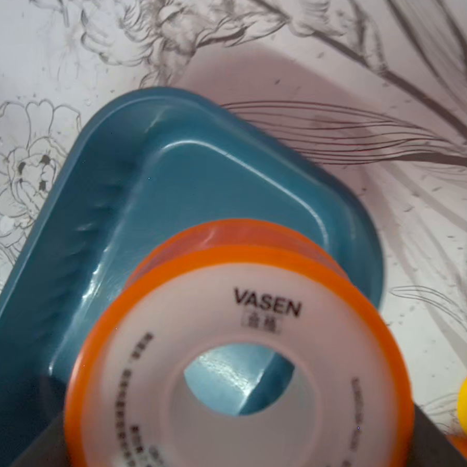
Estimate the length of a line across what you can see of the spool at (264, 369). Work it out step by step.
True size ≈ 6.7 cm
Edge pixels: (74, 369), (404, 369)
Size in the image = 404 − 74 = 330 px
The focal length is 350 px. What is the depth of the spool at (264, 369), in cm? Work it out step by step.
Depth = focal length × true size / size in the image = 350 × 6.7 / 330 = 7.1 cm
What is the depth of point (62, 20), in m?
0.240
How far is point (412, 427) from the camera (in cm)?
7.5
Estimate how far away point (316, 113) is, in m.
0.223
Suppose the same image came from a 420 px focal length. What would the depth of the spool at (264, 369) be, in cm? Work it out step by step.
Depth = focal length × true size / size in the image = 420 × 6.7 / 330 = 8.5 cm
